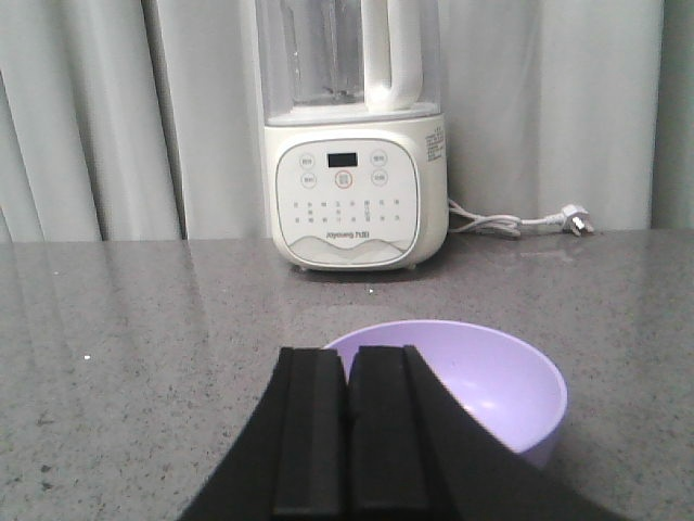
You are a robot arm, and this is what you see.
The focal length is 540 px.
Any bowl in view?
yes
